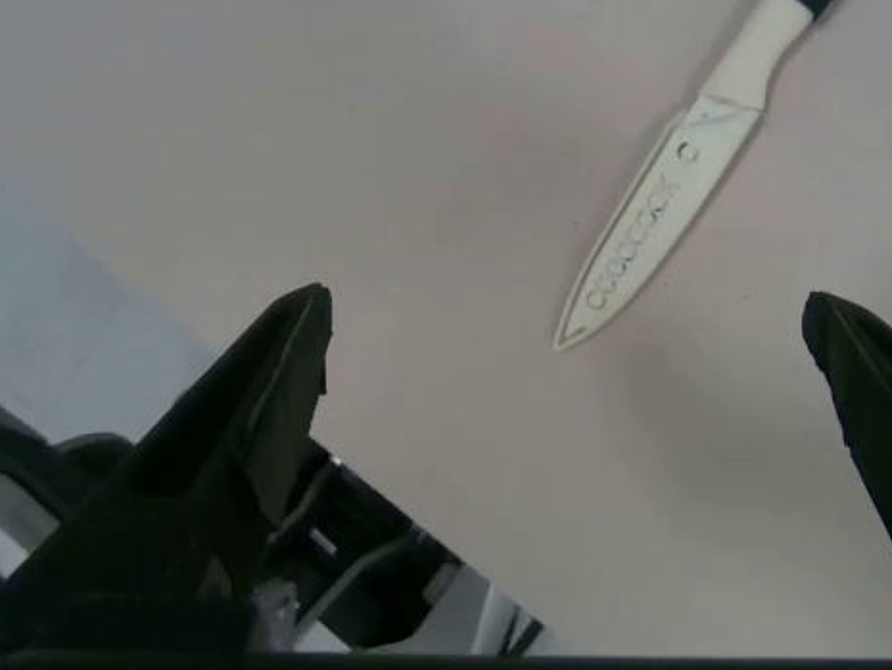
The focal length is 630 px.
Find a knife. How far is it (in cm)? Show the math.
Location: (708, 131)
Edge pixels: (661, 137), (720, 176)
Apparent size = √((720 - 661)² + (176 - 137)²) = 71 px
Real size ≈ 2.8 cm
Depth = focal length × real size / apparent size = 630 × 2.8 / 71 = 24.8 cm
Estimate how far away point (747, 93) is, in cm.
24.4
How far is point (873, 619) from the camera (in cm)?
23.5
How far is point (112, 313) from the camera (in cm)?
120.4
